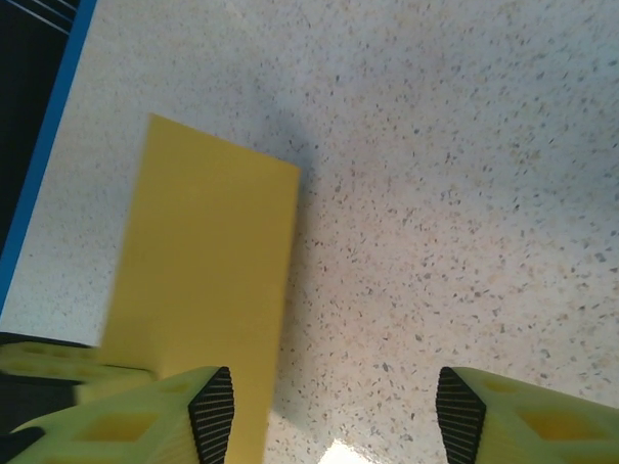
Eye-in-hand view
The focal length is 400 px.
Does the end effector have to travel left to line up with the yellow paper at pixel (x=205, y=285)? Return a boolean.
true
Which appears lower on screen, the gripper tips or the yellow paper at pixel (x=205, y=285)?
the gripper tips
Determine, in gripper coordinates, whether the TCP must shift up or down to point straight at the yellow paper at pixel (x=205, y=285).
down
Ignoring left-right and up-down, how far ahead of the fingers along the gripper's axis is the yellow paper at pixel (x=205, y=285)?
approx. 11.2 centimetres
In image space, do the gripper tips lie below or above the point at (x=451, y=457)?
above
